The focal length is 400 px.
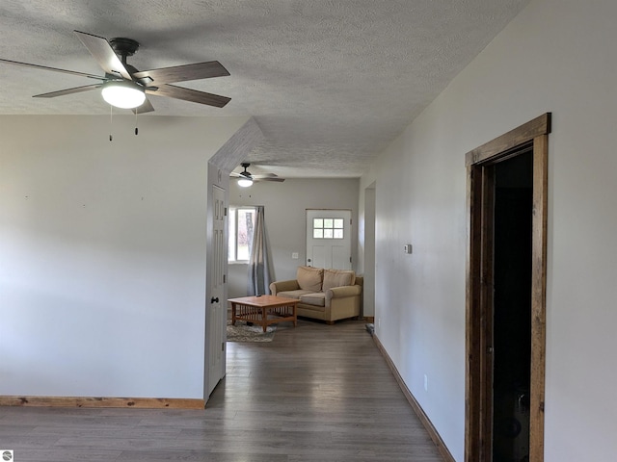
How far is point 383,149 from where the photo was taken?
500cm

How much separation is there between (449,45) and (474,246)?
1.12 m

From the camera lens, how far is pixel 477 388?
233cm

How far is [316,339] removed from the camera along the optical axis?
593 centimetres

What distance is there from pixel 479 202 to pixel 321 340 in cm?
404

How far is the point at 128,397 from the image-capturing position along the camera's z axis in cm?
355

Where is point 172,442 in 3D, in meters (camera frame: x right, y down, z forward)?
(-1.00, 1.55, 2.97)

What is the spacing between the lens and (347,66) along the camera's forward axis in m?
2.49

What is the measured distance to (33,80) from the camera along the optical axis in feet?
9.11

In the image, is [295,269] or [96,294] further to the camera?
[295,269]

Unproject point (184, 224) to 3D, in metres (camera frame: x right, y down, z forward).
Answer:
(-1.10, -0.06, 3.59)

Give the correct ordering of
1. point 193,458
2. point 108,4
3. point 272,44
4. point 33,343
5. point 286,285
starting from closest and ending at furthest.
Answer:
1. point 108,4
2. point 272,44
3. point 193,458
4. point 33,343
5. point 286,285

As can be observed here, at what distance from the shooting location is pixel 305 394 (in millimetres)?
3881

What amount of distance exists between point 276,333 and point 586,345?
5268 mm

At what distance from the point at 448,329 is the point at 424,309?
0.55 m

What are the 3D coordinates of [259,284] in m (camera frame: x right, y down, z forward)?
(-0.95, 1.05, 7.92)

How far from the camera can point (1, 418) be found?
10.9 feet

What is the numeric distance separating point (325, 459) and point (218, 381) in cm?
176

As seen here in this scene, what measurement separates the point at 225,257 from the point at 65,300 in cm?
152

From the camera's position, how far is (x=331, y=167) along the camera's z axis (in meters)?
6.52

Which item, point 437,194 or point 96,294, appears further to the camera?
point 96,294

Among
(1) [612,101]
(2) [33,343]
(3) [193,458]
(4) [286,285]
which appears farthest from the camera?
(4) [286,285]

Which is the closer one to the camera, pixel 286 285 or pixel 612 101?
pixel 612 101
